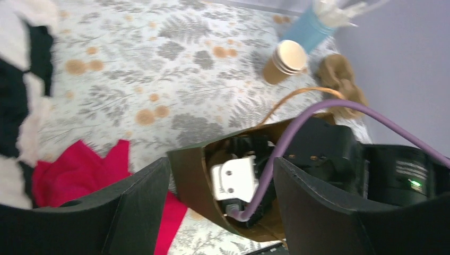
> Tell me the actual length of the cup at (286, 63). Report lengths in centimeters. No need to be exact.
around 12cm
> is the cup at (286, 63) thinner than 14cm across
Yes.
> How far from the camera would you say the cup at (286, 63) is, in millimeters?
Depth: 572mm.
